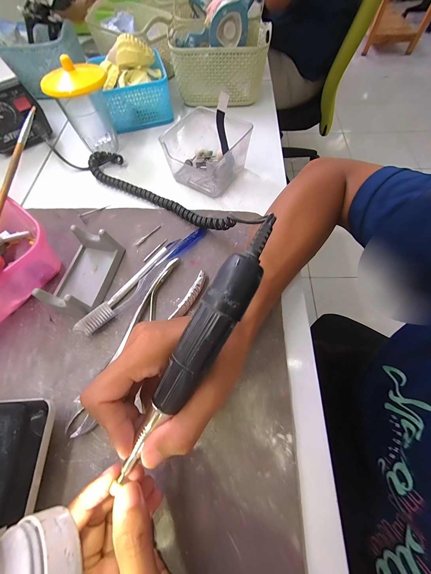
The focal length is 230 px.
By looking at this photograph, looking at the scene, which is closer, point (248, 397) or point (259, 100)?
point (248, 397)

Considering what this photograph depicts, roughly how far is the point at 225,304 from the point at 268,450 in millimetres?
150

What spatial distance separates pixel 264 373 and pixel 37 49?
674 millimetres

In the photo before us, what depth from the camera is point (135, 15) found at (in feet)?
1.587

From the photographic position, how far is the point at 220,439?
198 millimetres

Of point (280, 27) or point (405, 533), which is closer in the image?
point (405, 533)

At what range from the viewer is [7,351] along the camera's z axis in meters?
0.241

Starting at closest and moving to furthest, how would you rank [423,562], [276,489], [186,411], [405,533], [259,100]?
[186,411], [276,489], [423,562], [405,533], [259,100]

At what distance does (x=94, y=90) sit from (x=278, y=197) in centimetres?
30.4

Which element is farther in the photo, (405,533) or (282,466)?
(405,533)

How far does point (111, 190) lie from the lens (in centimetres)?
35.0

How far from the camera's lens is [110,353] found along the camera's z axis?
23.5 centimetres

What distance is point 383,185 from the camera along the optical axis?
23.6 centimetres

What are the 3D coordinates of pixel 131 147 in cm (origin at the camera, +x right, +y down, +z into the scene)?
(-14.4, -24.0, 38.7)

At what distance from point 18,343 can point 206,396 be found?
232 millimetres

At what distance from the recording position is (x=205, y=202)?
0.337m

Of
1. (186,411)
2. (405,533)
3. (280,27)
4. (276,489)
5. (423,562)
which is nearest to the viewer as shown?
(186,411)

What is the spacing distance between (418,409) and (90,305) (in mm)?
381

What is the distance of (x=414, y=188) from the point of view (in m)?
0.214

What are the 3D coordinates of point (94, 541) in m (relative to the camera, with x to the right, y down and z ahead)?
(-0.078, 0.165, 0.146)

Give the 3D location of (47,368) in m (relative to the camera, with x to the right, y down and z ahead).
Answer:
(-0.172, 0.083, 0.231)

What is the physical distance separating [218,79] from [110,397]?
0.502m

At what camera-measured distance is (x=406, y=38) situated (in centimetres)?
174.1
